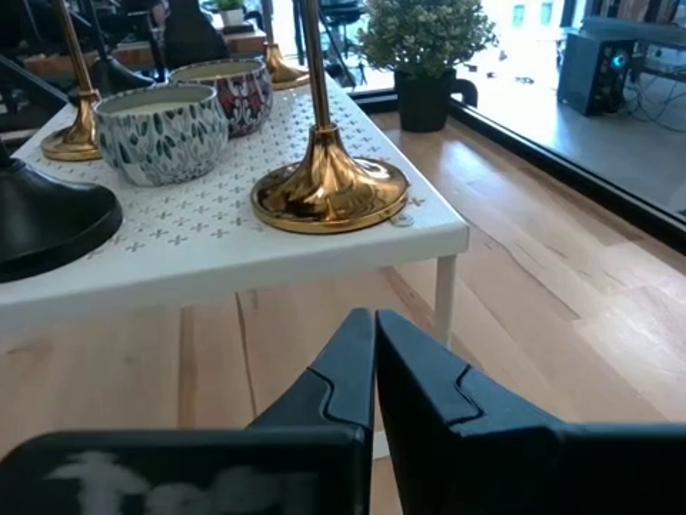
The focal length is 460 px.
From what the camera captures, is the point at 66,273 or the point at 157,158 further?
the point at 157,158

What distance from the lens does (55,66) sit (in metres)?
1.514

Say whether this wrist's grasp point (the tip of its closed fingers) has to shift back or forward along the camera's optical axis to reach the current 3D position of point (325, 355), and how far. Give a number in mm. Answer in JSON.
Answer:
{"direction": "back", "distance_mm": 29}

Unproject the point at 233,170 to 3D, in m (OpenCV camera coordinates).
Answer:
(-0.053, -0.042, 0.226)

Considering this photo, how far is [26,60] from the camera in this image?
1507 mm

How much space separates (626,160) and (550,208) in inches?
103.33

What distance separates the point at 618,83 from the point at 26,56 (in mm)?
3441

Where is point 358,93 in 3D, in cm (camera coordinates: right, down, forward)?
(2.5, -27.6, 78.9)

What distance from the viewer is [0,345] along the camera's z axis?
333mm

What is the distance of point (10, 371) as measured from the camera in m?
0.312

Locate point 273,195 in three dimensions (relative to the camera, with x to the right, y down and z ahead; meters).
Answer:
(-0.027, -0.024, 0.182)

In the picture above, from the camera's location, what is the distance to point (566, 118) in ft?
10.831

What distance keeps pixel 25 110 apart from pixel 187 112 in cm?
189.7

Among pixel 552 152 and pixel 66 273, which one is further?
pixel 552 152

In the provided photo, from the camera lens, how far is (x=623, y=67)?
3163 millimetres

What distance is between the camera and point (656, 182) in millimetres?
2390

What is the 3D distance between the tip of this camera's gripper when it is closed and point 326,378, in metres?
0.040

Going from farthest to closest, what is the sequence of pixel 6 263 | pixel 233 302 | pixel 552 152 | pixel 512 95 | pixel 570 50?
pixel 512 95, pixel 570 50, pixel 552 152, pixel 233 302, pixel 6 263

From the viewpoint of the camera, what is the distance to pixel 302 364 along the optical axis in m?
0.306

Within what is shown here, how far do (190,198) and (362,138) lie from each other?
3.80 inches

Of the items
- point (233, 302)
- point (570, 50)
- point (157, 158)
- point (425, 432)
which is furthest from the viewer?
point (570, 50)

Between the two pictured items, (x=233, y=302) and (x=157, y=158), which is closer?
(x=157, y=158)

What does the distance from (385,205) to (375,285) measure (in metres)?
0.201

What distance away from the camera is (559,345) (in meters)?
0.311

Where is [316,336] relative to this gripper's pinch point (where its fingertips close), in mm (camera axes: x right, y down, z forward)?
(-28, 36, 217)

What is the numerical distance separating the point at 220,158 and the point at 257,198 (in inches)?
2.75

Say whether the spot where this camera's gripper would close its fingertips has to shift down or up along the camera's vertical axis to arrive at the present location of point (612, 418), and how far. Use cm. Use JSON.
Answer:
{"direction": "down", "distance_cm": 7.2}
